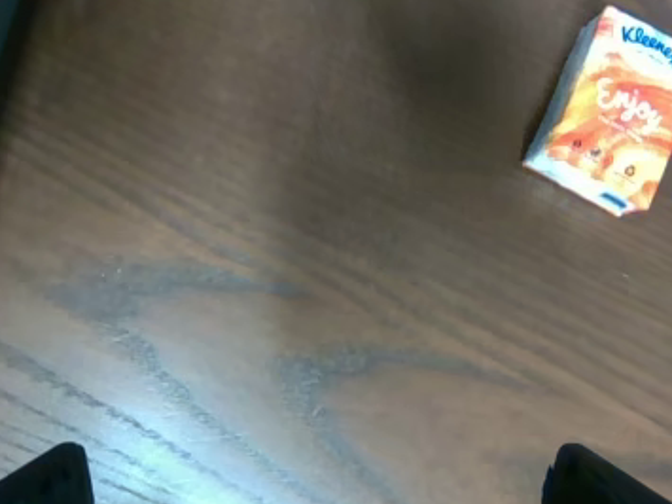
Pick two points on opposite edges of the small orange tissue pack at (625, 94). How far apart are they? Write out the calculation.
Actual span ≈ 7.5 cm
Opposite edges: (581, 195), (654, 29)
Apparent span = √((654 - 581)² + (195 - 29)²) = 181 px
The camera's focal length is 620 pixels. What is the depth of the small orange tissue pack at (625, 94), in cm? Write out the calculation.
Distance from the camera = focal length × actual span / apparent span = 620 × 7.5 / 181 = 25.7 cm
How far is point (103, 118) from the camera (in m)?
0.27
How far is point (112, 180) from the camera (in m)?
0.26
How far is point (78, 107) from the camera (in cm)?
26.5
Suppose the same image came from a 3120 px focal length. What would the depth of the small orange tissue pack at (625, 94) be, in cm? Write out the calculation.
Distance from the camera = focal length × actual span / apparent span = 3120 × 7.5 / 181 = 129.3 cm
